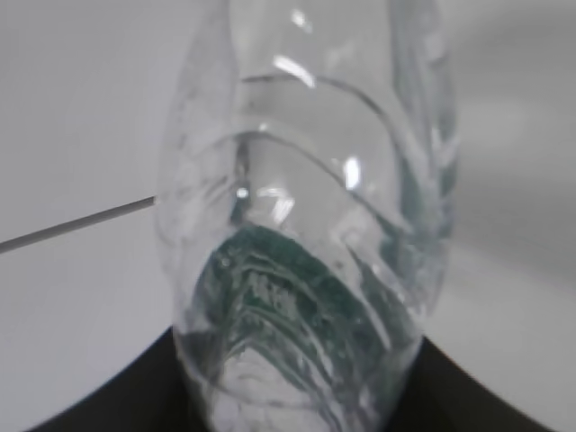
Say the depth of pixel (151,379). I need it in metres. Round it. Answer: Roughly 0.08m.
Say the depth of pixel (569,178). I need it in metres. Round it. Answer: Roughly 0.21m.
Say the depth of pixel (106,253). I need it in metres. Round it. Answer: Roughly 0.38m.
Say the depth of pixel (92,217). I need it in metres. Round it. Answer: Roughly 0.37m.
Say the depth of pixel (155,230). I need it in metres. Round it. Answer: Roughly 0.40m.
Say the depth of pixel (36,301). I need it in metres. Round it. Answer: Roughly 0.35m.
